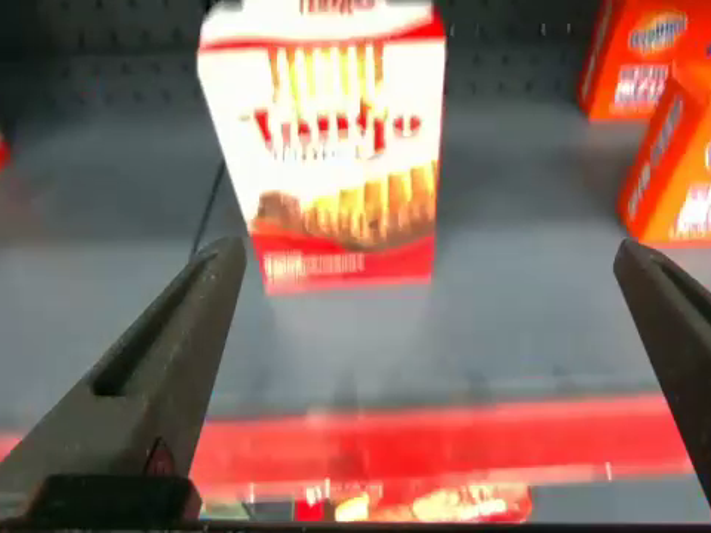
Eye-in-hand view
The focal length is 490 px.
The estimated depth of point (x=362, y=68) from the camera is eight inches.
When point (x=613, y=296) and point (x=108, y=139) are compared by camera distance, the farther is point (x=108, y=139).
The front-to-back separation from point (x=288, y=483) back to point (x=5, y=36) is six inches.
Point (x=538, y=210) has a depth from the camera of thirteen inches.
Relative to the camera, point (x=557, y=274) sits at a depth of eleven inches.
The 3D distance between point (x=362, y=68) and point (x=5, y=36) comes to fourteen inches.
